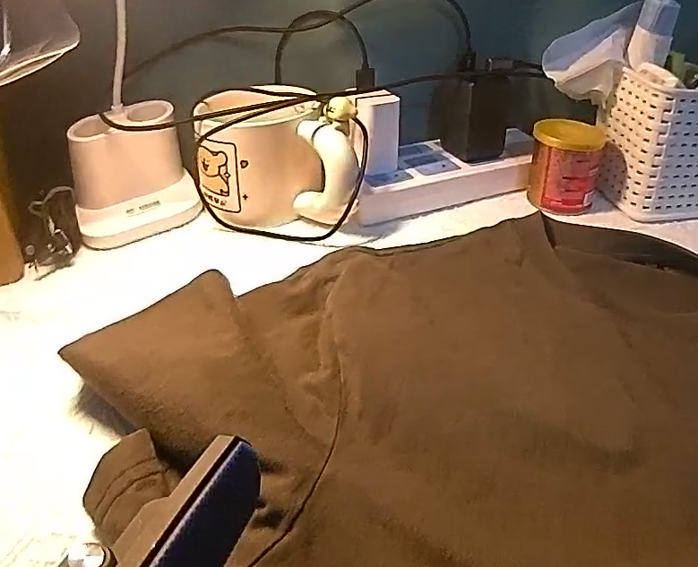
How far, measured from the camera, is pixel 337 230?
360 mm

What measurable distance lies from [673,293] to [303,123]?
26.3 centimetres

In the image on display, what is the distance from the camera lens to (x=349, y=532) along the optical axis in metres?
0.191

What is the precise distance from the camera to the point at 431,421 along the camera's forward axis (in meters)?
0.233

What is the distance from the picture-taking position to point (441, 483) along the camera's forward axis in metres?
0.208

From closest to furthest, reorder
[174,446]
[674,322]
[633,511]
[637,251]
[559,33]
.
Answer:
[633,511] → [174,446] → [674,322] → [637,251] → [559,33]

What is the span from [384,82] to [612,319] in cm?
23.9

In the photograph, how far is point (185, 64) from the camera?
0.405m

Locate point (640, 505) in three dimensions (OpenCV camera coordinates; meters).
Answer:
(0.114, 0.093, 0.189)

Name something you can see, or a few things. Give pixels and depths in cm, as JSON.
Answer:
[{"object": "brown shirt", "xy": [539, 502], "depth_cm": 19.7}, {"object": "white basket", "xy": [674, 152], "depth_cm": 34.3}, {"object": "mug", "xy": [253, 157], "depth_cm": 35.9}, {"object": "table", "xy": [47, 448], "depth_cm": 23.3}, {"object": "red can", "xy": [566, 166], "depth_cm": 36.9}]

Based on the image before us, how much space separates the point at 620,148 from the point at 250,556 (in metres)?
0.380

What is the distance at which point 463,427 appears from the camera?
23.0 centimetres

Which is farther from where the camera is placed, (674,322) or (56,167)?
(56,167)

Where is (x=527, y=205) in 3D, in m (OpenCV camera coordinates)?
(0.136, -0.061, 0.405)

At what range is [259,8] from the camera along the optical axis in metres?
0.376

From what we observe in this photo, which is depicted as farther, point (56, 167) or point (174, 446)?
point (56, 167)

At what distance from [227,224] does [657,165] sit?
1.027 ft

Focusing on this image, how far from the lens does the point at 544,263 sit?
0.324 metres
